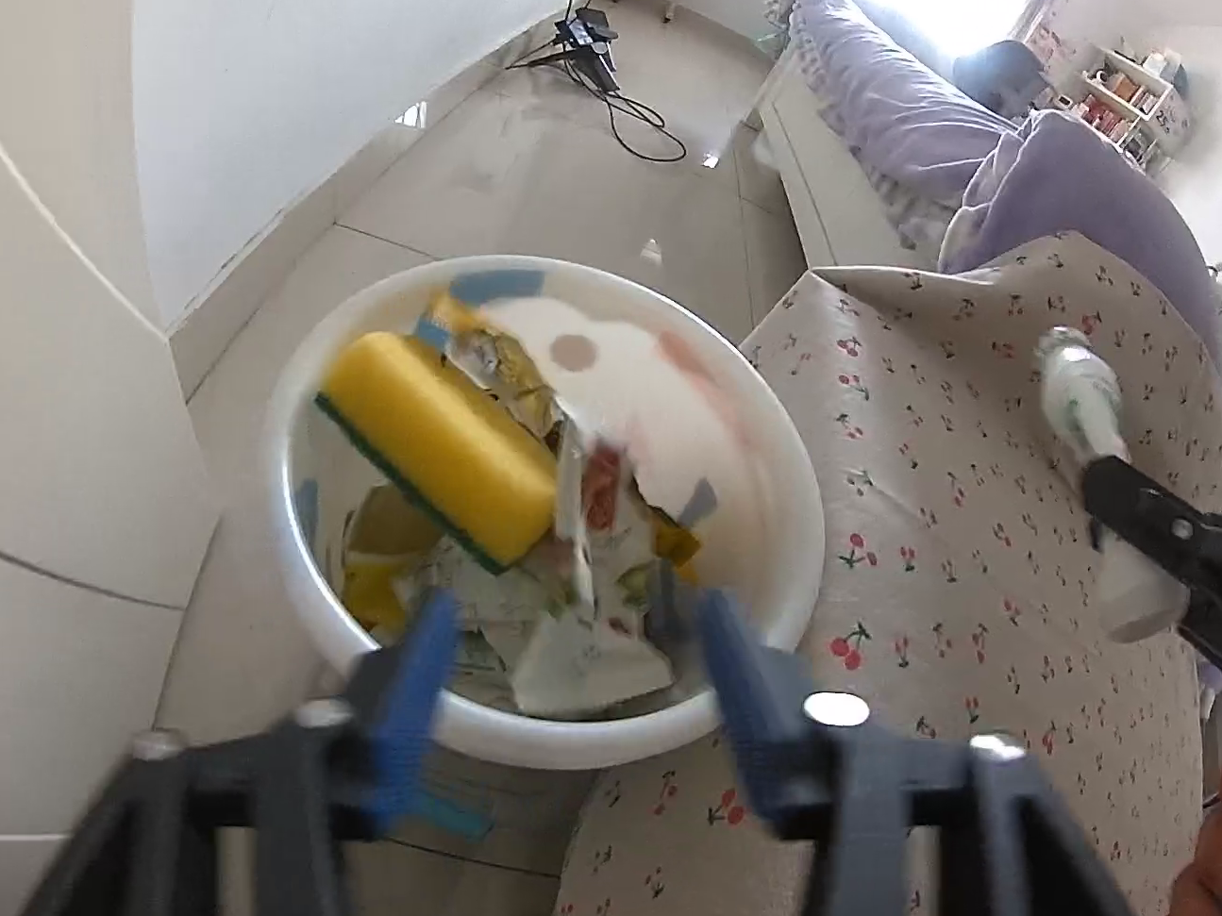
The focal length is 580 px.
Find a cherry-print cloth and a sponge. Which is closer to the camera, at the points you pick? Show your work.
Cherry-print cloth: at (955, 610), depth ≈ 19.5 cm
Sponge: at (414, 414), depth ≈ 17.3 cm
Depths: 17.3 < 19.5
Answer: sponge
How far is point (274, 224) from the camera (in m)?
0.501
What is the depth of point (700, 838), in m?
0.150
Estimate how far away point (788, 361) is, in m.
0.287
